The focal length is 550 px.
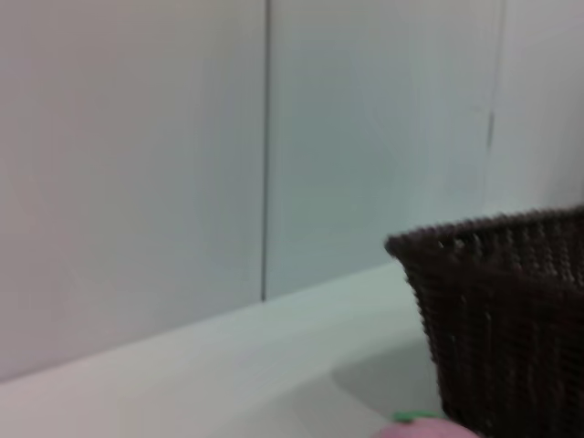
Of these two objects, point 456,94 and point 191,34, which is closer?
point 191,34

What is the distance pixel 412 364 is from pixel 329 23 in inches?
11.98

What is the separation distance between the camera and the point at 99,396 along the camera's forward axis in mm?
400

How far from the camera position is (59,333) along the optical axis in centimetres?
42.8

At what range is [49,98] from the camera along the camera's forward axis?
1.248 ft

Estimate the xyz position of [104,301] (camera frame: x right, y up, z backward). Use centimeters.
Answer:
(-14.4, -6.4, -44.5)

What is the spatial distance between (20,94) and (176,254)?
0.175 meters

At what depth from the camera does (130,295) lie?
1.505 feet

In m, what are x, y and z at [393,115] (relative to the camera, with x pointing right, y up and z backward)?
(0.113, 0.112, -0.586)

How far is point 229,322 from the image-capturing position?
1.688 ft

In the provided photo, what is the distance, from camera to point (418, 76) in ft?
1.936

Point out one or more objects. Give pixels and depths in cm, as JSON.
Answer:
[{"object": "wall", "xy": [127, 165], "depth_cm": 42.7}]

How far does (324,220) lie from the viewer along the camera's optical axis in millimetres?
574

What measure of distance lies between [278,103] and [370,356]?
234 mm

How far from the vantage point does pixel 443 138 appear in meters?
0.653

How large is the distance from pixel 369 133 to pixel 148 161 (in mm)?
241

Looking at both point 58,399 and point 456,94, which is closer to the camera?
point 58,399
